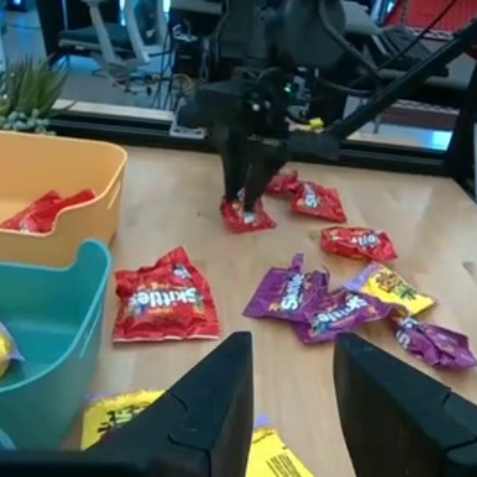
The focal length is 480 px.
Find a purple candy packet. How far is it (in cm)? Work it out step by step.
Position in the image: (433, 343)
Edge pixels: (396, 333), (476, 359)
Size in pixels = sqrt((476 - 396)^2 + (359 - 333)^2) = 84 px
Physical size ≈ 6.5 cm
Depth = focal length * physical size / size in pixels = 480 * 6.5 / 84 = 37.1 cm
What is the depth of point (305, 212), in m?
0.577
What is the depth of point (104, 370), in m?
0.338
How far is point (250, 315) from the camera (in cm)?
40.6
